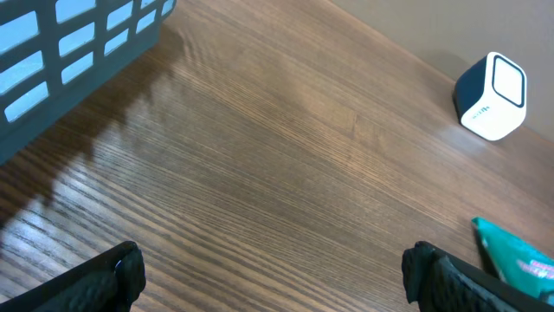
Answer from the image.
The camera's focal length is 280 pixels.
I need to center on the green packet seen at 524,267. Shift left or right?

right

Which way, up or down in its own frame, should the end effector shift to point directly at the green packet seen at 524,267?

down

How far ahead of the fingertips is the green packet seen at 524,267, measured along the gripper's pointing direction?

5.6 in

